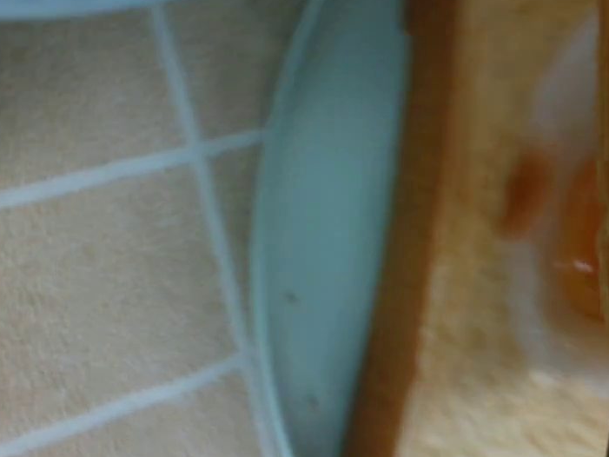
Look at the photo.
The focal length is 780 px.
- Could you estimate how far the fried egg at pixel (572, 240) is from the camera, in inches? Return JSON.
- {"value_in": 6.3}
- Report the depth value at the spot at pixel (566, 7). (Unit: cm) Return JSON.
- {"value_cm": 15.0}
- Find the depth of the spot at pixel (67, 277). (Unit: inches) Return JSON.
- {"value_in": 5.3}
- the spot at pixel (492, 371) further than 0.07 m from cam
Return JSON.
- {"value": true}
